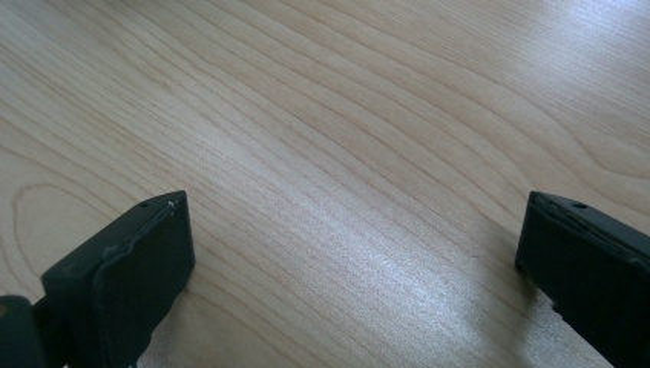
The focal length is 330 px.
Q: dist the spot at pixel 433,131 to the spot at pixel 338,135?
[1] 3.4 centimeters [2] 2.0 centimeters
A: [1] 3.4 centimeters
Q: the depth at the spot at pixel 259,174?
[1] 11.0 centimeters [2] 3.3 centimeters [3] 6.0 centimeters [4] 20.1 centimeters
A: [1] 11.0 centimeters
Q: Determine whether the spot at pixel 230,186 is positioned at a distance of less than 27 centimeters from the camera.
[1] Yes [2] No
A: [1] Yes
